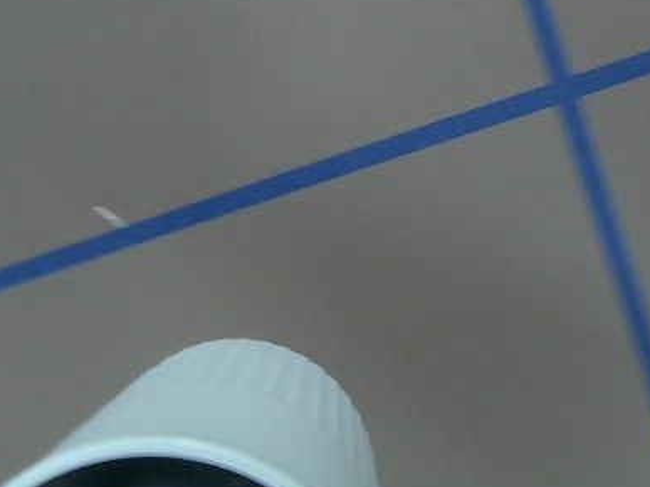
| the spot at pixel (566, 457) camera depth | 14.7 in |
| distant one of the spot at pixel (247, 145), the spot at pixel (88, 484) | the spot at pixel (247, 145) |
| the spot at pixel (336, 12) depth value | 13.3 in |
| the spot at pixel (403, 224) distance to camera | 14.0 in |
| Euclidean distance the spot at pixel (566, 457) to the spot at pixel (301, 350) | 5.3 in |
